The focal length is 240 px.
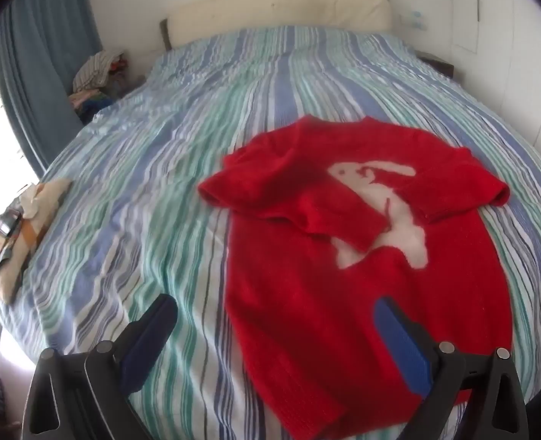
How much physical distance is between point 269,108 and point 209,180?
300mm

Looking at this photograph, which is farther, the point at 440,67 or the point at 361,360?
the point at 440,67

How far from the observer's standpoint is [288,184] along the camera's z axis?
0.289 metres

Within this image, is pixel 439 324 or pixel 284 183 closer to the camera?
pixel 439 324

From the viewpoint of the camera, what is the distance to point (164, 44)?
4.467ft

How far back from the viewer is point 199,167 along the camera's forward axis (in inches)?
14.81

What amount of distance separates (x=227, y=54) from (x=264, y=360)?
1476 mm

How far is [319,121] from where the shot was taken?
395 millimetres

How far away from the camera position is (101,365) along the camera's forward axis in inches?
1.91

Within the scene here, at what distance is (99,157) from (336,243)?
66.2cm

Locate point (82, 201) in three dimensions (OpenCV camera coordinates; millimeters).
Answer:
(-411, -45, 390)

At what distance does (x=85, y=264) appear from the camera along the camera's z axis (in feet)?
0.887

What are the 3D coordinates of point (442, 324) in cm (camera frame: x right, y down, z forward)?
(16.5, 9.7, 16.2)

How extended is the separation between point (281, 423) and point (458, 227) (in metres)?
0.296

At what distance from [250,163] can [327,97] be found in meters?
0.331

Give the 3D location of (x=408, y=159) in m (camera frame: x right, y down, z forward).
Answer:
(0.220, -0.099, 0.320)

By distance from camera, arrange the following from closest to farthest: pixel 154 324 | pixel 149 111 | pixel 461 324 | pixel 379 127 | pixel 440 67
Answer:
1. pixel 154 324
2. pixel 461 324
3. pixel 379 127
4. pixel 149 111
5. pixel 440 67

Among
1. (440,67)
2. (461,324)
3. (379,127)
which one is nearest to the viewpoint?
(461,324)

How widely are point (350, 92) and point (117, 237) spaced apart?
23.96 inches

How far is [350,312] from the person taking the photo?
0.628ft

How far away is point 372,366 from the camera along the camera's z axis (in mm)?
154

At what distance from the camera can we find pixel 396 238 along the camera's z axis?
237mm

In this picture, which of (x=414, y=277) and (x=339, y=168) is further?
(x=339, y=168)
